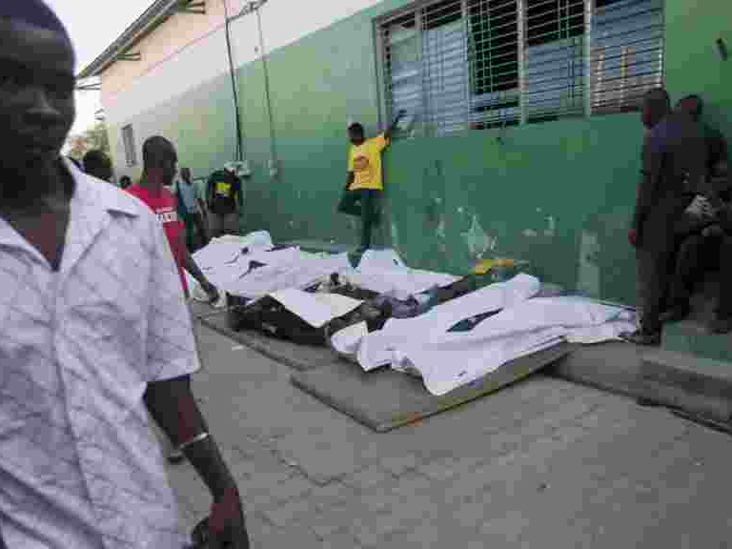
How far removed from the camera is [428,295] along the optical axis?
201 inches

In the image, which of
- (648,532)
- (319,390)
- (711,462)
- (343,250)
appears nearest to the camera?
(648,532)

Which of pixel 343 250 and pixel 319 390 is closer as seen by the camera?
pixel 319 390

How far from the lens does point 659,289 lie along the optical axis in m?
3.64

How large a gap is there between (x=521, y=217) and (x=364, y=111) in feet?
9.12

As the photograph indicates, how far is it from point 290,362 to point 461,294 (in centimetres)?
168

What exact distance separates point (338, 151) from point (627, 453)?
18.7 feet

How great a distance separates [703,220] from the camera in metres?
3.42

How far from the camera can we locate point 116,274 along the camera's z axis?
3.17 feet

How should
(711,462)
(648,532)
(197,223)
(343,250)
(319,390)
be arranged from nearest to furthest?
(648,532) → (711,462) → (319,390) → (343,250) → (197,223)

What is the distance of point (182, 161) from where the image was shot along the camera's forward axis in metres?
12.7

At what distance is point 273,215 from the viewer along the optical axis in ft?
31.6

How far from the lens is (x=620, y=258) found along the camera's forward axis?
4.40m

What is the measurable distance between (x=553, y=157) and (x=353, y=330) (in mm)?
2223

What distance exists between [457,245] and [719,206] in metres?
2.97

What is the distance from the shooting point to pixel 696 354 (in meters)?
3.35

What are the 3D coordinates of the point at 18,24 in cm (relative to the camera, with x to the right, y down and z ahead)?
(-49, -35, 86)

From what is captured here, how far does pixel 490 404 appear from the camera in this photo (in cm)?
350

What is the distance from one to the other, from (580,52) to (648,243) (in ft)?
6.00

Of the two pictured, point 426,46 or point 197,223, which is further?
point 197,223

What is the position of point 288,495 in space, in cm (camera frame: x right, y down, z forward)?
(-36, 103, 276)

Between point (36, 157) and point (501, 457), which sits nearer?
point (36, 157)

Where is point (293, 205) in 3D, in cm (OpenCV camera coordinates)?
(-110, -105, 897)
